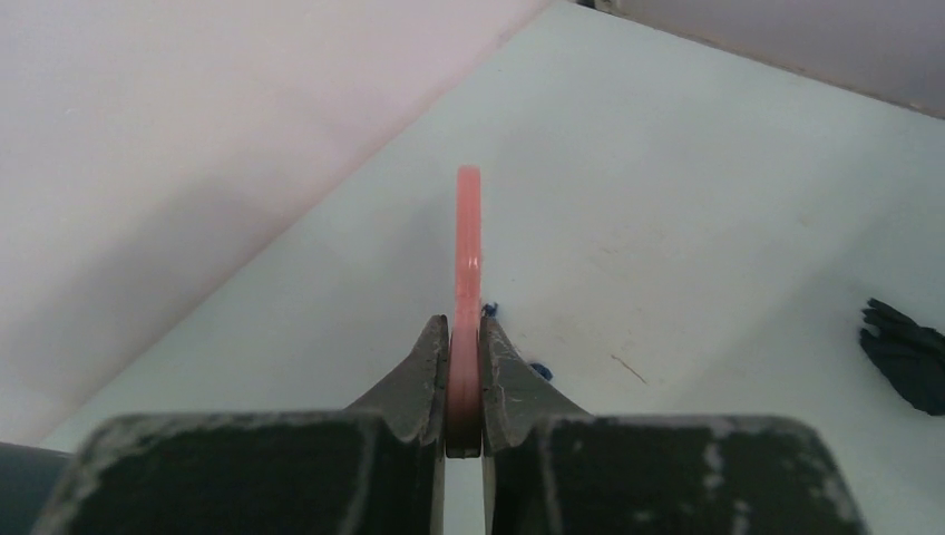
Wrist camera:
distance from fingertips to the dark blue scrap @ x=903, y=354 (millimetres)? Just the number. 218
